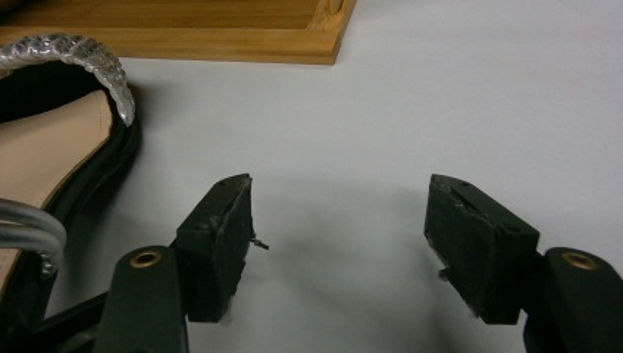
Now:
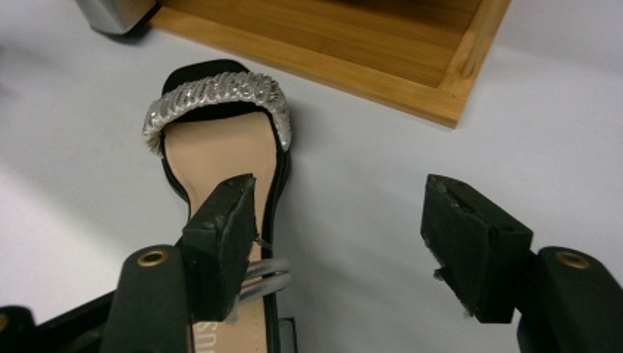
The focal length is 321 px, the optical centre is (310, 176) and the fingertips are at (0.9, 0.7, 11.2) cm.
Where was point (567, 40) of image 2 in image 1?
out of view
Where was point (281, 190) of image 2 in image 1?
[127, 170]
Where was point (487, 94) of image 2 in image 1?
[363, 29]
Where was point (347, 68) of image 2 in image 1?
[208, 35]
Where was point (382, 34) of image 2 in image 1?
[246, 1]
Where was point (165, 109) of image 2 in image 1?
out of view
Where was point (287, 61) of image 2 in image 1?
[138, 42]
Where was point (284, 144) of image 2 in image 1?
[125, 117]
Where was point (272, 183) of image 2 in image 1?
[90, 159]
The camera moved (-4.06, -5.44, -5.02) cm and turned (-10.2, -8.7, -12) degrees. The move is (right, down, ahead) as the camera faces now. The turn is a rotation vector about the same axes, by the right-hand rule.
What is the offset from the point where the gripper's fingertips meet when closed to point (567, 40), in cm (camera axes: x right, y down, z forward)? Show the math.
In image 1: out of view, so can't triangulate
Estimated depth ≈ 22.2 cm
Right of the camera ≈ 18.0 cm
Down from the camera ≈ -9.5 cm
Offset = (right, down, depth) - fingertips = (18.0, -9.5, 22.2) - (0.9, 0.7, 11.2) = (17.1, -10.2, 11.0) cm
Between the fingers? no
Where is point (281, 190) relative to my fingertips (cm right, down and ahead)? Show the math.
In image 1: (127, 170)
Lens distortion: small
Corrected for the turn = (127, 170) rotated by (10.2, 8.7, 12) degrees = (193, 83)
Parallax in y = 83 - 190 = -107 px
Pixels from centre = 83 - 176 = -93 px
Depth = (focal length * move down - pixels from centre * move ahead) / parallax = (321 * (-5.44) - (-93) * (-5.02)) / (-107) = (-1746.24 - 466.86) / (-107) = -2213.1 / (-107) = 20.7 cm
Right of the camera = (x - centre x) * depth / focal length = (281 - 310) * 20.7 / 321 = -1.9 cm
Down from the camera = (y - centre y) * depth / focal length = (190 - 176) * 20.7 / 321 = 0.9 cm
Offset = (right, down, depth) - fingertips = (-1.9, 0.9, 20.7) - (0.9, 0.7, 11.2) = (-2.8, 0.2, 9.5) cm
Between the fingers? no
